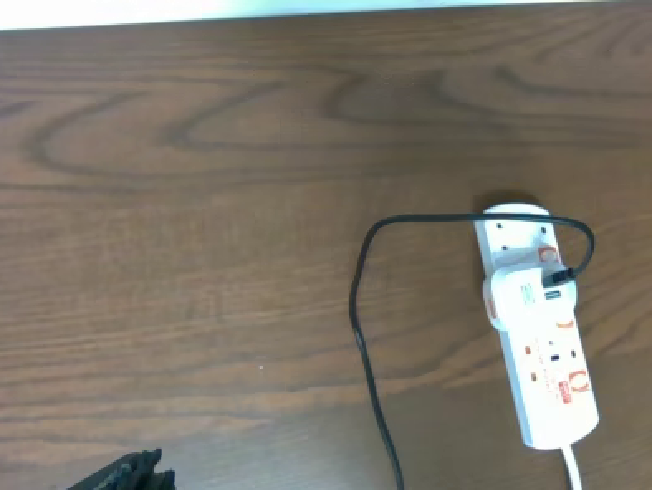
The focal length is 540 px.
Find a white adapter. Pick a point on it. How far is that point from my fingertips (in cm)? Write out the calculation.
Where the fingertips would meet: pixel (407, 488), depth ≈ 9.5 cm
White adapter: pixel (530, 310), depth ≈ 41.9 cm
Forward = object depth − fingertip depth = 41.9 − 9.5 = 32.4 cm
Right of the fingertips ≈ 9.5 cm
Down from the fingertips ≈ -2.0 cm
Distance = √(forward² + right² + down²) = √(32.4² + 9.5² + (-2.0)²) = 33.8 cm
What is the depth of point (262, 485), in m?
0.417
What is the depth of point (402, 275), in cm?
46.6
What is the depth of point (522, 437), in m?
0.459
